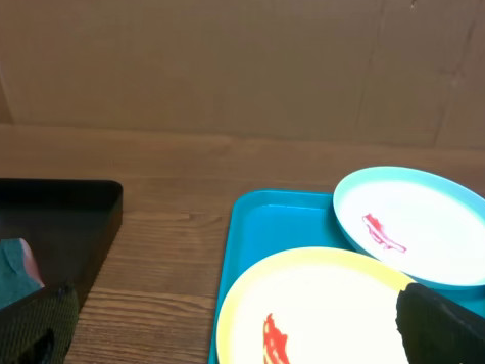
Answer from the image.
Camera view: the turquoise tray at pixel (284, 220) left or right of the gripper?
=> right
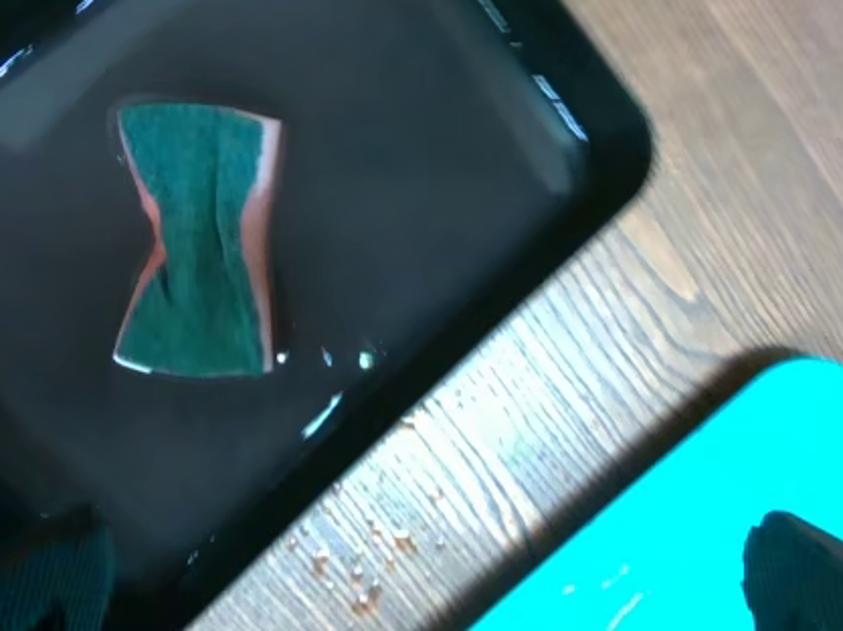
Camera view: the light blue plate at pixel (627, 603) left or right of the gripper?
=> right
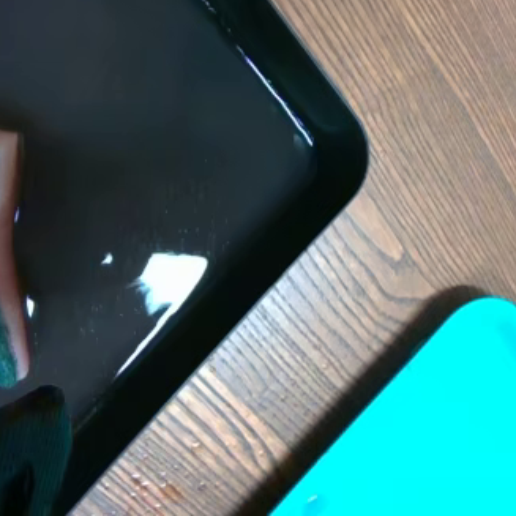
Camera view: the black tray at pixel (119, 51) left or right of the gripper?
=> left
